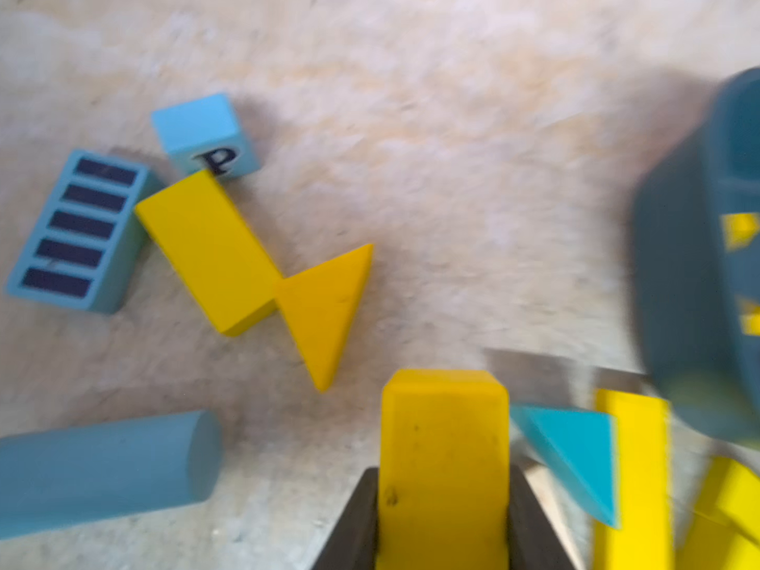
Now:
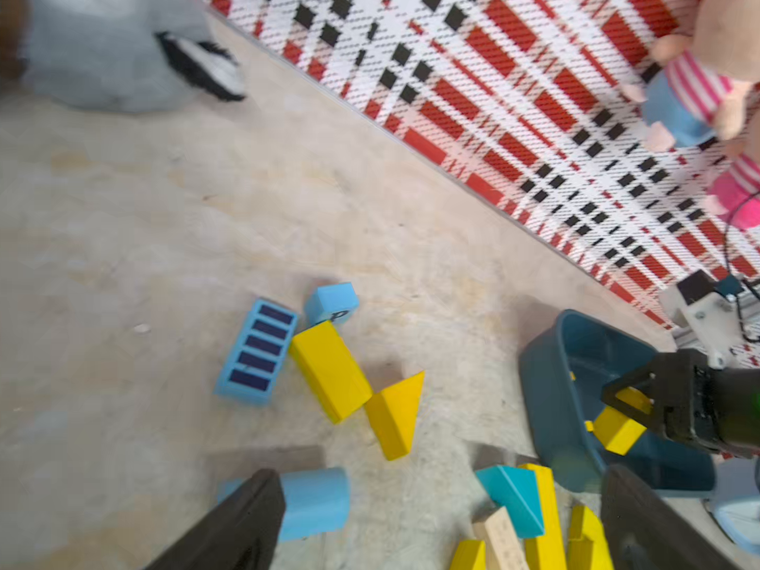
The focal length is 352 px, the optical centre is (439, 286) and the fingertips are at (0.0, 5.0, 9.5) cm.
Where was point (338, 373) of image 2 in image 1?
[214, 257]
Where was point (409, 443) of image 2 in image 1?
[343, 361]
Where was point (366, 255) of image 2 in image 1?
[312, 45]
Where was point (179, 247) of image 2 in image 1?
out of view
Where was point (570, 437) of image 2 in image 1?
[706, 349]
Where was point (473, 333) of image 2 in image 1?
[529, 160]
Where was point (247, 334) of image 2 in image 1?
[54, 210]
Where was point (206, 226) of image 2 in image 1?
[20, 46]
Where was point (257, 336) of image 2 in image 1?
[70, 211]
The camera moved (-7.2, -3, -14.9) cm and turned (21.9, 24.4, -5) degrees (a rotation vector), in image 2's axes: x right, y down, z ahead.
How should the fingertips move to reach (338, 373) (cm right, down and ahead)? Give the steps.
Match in image 1: (214, 257)
Lens distortion: small
With the camera's turn undone = (214, 257) rotated by (-21.9, -24.4, 5) degrees = (-123, 378)
Parallax in x = -123 - 338 = -461 px
Pixels from centre = -123 - 439 = -562 px
Depth = (focal length × move right - pixels from centre × move ahead) / parallax = (352 × (-7.2) - (-562) × (-14.9)) / (-461) = (-2534.4 - 8373.8) / (-461) = -10908.2 / (-461) = 23.7 cm
Right of the camera ≈ -6.8 cm
Down from the camera ≈ 5.4 cm
From the fingertips = (right, down, depth) - fingertips = (-6.8, 5.4, 23.7) - (0.0, 5.0, 9.5) = (-6.8, 0.4, 14.2) cm
Would closing now pinch that exact spot? no
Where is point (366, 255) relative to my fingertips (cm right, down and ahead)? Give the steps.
Match in image 1: (312, 45)
Lens distortion: small
With the camera's turn undone = (312, 45) rotated by (-21.9, -24.4, 5) degrees = (167, 158)
Parallax in x = 167 - 366 = -199 px
Pixels from centre = 167 - 439 = -272 px
Depth = (focal length × move right - pixels from centre × move ahead) / parallax = (352 × (-7.2) - (-272) × (-14.9)) / (-199) = (-2534.4 - 4052.8) / (-199) = -6587.2 / (-199) = 33.1 cm
Right of the camera = (x - centre x) × depth / focal length = (366 - 439) × 33.1 / 352 = -6.9 cm
Down from the camera = (y - centre y) × depth / focal length = (255 - 286) × 33.1 / 352 = -2.9 cm
From the fingertips = (right, down, depth) - fingertips = (-6.9, -2.9, 33.1) - (0.0, 5.0, 9.5) = (-6.9, -7.9, 23.6) cm
Would closing now pinch that exact spot? no
